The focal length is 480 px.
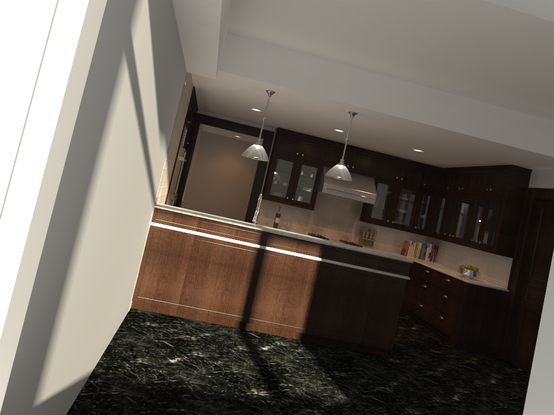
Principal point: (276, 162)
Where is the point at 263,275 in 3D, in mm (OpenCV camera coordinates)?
(-140, 1193, 5043)

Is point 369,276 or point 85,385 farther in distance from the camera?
point 369,276

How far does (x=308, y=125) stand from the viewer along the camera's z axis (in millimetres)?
7186

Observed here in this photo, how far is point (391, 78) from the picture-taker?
523 centimetres

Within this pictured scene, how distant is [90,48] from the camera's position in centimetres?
123

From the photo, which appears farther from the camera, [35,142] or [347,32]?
[347,32]

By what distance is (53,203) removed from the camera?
48.3 inches

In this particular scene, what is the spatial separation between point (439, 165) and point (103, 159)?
23.6ft

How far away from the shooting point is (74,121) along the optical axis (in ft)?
4.07

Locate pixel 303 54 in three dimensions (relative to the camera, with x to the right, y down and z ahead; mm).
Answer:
(286, -1155, 5097)

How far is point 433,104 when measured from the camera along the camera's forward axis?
17.3ft

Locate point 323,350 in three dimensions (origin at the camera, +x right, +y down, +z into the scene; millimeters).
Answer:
(485, 1955, 4946)

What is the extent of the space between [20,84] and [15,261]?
0.40m

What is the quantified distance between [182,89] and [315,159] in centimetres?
381

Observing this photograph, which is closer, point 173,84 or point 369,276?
point 173,84

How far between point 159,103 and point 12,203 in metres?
2.43

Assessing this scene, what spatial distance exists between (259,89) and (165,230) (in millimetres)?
1876

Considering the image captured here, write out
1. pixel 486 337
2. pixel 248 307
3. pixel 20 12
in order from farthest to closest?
pixel 486 337
pixel 248 307
pixel 20 12

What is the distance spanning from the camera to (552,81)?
427 centimetres

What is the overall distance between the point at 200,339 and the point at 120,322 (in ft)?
2.44

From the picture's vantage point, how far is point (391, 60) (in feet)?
15.4

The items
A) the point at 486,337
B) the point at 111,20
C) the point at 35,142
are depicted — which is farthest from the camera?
the point at 486,337

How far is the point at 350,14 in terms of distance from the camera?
3814mm
